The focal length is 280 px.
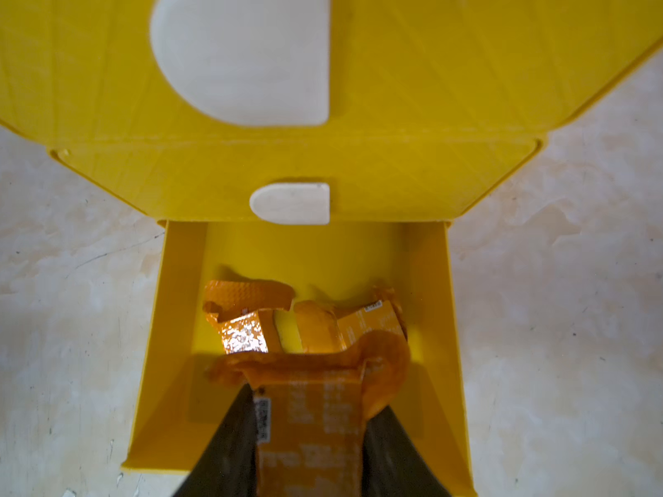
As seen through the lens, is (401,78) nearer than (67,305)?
Yes

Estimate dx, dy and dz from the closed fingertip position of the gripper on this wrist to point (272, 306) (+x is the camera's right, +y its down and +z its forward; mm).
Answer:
(-38, -6, 116)

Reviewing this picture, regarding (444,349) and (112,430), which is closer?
(444,349)

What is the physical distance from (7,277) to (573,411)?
1.576ft

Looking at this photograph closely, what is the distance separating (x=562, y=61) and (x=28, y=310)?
0.373 meters

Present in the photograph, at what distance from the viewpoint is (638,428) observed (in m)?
0.218

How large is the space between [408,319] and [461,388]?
0.225ft

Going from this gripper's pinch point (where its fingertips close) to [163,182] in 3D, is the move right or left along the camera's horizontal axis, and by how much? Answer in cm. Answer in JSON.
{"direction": "left", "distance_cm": 7.0}

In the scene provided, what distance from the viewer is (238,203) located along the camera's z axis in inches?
5.60

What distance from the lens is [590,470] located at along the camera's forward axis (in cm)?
21.0

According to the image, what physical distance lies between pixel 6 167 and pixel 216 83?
0.383 m

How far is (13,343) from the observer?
0.219 meters

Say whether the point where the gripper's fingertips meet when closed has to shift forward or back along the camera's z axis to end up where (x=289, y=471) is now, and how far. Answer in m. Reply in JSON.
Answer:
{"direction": "back", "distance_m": 0.027}

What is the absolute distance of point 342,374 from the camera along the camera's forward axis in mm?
74

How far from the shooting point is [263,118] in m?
0.070

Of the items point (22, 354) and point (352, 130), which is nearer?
point (352, 130)

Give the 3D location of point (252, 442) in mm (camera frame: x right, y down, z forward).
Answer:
(-20, 44, 68)

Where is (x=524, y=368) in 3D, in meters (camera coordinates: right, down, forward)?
(0.143, 0.083, 0.225)

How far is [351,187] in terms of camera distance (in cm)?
12.7

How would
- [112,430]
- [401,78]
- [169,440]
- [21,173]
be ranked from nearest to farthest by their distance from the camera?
[401,78] → [169,440] → [112,430] → [21,173]

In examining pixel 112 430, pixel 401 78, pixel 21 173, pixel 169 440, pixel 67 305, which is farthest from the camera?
pixel 21 173

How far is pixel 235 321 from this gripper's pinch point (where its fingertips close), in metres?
0.118

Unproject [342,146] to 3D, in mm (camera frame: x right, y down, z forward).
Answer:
(4, -34, 98)

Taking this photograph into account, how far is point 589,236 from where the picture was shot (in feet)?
0.826

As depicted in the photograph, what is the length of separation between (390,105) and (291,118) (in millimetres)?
29

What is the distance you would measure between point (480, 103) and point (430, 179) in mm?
42

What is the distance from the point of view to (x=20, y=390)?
210mm
